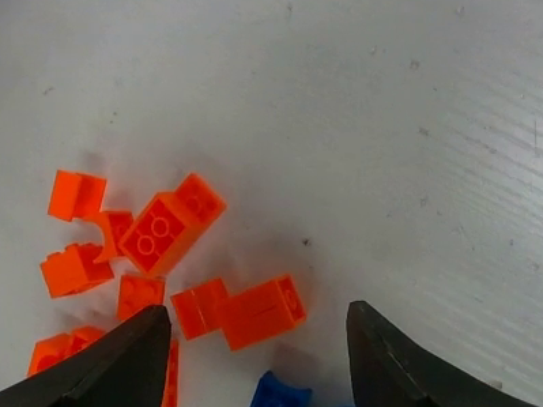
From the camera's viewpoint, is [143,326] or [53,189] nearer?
[143,326]

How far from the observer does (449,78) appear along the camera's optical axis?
16.1 cm

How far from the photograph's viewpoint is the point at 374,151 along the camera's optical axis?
166 mm

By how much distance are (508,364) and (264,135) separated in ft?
0.334

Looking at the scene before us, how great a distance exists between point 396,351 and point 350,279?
66 millimetres

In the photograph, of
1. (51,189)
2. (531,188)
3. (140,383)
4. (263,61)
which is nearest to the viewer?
(140,383)

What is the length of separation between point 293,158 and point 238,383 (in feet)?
0.250

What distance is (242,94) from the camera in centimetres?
17.8

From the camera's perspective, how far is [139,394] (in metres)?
0.111

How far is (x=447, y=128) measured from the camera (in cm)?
16.0

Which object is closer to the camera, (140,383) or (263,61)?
(140,383)

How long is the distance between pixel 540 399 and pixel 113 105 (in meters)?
0.167

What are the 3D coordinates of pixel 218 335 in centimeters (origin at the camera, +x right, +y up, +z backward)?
(-1.8, -4.4, -17.8)

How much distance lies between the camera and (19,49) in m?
0.203

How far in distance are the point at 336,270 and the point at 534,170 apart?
6.4 cm

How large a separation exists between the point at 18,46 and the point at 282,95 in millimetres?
104

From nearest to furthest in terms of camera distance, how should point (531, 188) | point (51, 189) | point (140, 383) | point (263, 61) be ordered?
1. point (140, 383)
2. point (531, 188)
3. point (263, 61)
4. point (51, 189)

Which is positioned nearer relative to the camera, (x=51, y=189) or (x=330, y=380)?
(x=330, y=380)

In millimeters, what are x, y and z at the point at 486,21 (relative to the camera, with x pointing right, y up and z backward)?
(62, 53, -158)

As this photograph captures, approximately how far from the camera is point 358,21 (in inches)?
6.64

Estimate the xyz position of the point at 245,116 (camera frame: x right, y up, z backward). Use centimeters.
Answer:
(-0.8, 2.8, -17.8)

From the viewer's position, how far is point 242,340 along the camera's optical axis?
16.0 cm

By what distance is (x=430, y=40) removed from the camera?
0.162 m
